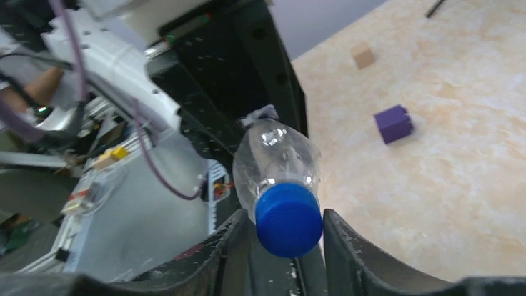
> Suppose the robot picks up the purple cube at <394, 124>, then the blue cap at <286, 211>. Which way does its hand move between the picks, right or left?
left
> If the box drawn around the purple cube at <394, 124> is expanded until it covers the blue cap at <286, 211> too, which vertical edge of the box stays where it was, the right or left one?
right
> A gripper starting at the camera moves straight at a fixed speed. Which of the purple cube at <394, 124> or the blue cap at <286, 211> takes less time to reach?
the blue cap
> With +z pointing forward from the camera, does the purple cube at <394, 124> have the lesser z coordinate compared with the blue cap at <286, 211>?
no
